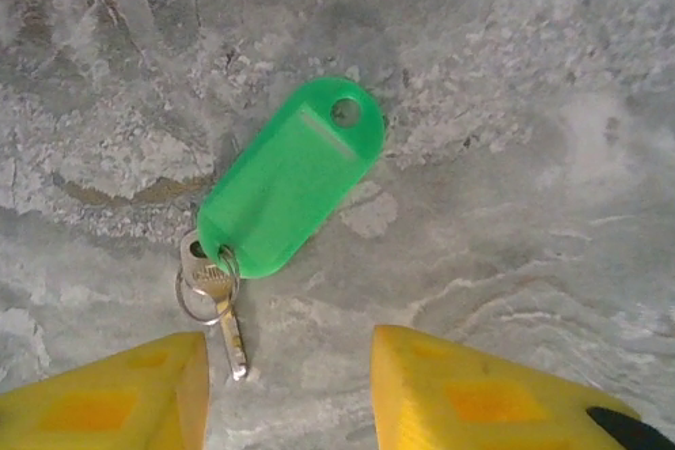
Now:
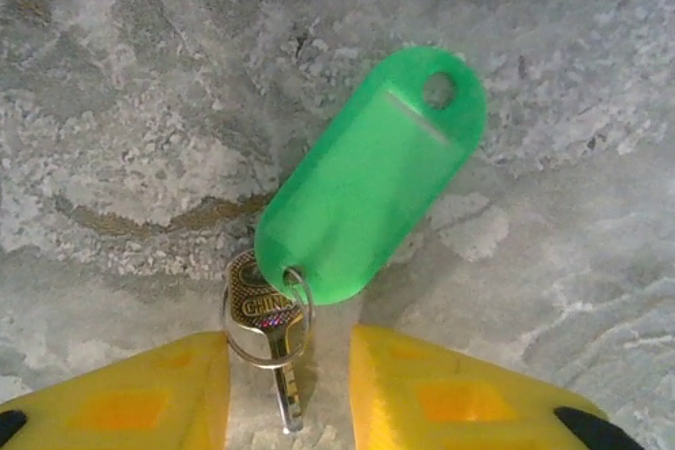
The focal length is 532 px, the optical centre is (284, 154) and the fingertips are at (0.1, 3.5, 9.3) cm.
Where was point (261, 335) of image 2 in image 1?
[205, 295]
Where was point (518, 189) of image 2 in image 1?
[404, 179]
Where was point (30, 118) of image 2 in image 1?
[36, 114]
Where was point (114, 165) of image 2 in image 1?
[94, 150]
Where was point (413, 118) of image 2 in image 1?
[324, 135]
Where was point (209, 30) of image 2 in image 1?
[162, 49]
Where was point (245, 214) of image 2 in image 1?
[188, 191]
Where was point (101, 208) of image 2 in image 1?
[84, 184]
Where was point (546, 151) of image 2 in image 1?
[428, 148]
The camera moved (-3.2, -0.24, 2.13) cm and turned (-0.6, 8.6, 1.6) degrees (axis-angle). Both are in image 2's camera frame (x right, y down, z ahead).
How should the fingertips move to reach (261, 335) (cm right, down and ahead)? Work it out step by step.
In image 1: (205, 295)
Lens distortion: small
Corrected for the turn = (205, 295) rotated by (0.6, -8.6, -1.6) degrees = (125, 297)
Shift in x = 125 − 261 = -136 px
Pixels from centre = 125 − 284 = -159 px
Depth = (focal length × move right − pixels from centre × move ahead) / shift = (532 × (-3.2) − (-159) × 2.13) / (-136) = (-1702.4 − (-338.67)) / (-136) = -1363.73 / (-136) = 10.0 cm
Right of the camera = (x − centre x) × depth / focal length = (261 − 284) × 10.0 / 532 = -0.4 cm
Down from the camera = (y − centre y) × depth / focal length = (335 − 154) × 10.0 / 532 = 3.4 cm
From the fingertips = (right, down, depth) − fingertips = (-0.4, 3.4, 10.0) − (0.1, 3.5, 9.3) = (-0.5, -0.1, 0.7) cm
Between the fingers? maybe
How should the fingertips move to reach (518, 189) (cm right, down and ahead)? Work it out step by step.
In image 1: (404, 179)
Lens distortion: small
Corrected for the turn = (404, 179) rotated by (0.6, -8.6, -1.6) degrees = (323, 171)
Shift in x = 323 − 518 = -195 px
Pixels from centre = 323 − 284 = 39 px
Depth = (focal length × move right − pixels from centre × move ahead) / shift = (532 × (-3.2) − 39 × 2.13) / (-195) = (-1702.4 − 83.07) / (-195) = -1785.47 / (-195) = 9.2 cm
Right of the camera = (x − centre x) × depth / focal length = (518 − 284) × 9.2 / 532 = 4.0 cm
Down from the camera = (y − centre y) × depth / focal length = (189 − 154) × 9.2 / 532 = 0.6 cm
From the fingertips = (right, down, depth) − fingertips = (4.0, 0.6, 9.2) − (0.1, 3.5, 9.3) = (3.9, -2.9, -0.1) cm
Between the fingers? no
